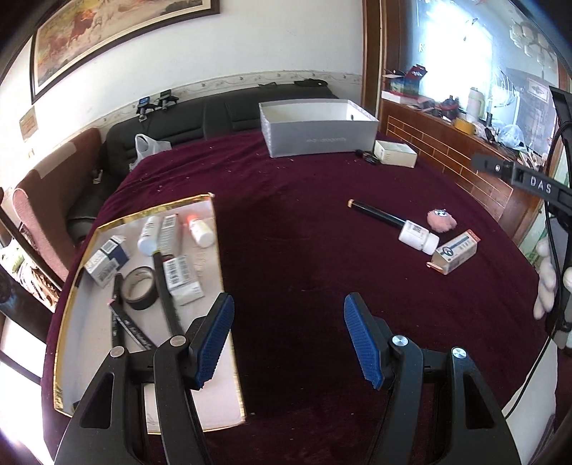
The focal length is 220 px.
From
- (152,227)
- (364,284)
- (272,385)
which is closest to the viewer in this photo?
(272,385)

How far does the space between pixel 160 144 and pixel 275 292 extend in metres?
1.270

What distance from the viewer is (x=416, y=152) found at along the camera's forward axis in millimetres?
1041

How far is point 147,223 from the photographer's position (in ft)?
0.961

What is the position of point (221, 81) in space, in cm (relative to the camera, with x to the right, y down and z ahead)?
(-49.2, -120.1, 126.5)

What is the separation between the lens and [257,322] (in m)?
0.217

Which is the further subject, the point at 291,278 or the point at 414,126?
the point at 414,126

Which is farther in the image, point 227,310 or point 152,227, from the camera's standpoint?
point 152,227

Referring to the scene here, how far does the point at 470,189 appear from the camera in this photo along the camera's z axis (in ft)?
2.498

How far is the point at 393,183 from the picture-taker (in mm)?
427

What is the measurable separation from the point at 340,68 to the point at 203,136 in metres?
1.255

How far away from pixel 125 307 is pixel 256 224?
0.227 metres

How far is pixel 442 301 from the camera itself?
21.8cm

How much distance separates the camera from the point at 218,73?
47.75 inches

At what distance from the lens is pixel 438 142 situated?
858 millimetres

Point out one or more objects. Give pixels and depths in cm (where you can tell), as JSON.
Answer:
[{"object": "tape roll", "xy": [139, 288], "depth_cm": 24.2}, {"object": "gold-rimmed tray", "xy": [68, 315]}, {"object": "black marker", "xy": [378, 213], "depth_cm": 32.7}, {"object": "pink fluffy ball", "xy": [442, 219], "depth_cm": 29.7}, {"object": "grey box", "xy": [317, 129], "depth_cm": 46.7}, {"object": "small carton", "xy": [455, 252], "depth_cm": 25.3}]

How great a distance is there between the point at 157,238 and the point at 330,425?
0.308 m

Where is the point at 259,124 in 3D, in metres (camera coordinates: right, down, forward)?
(-0.185, -0.800, 1.332)
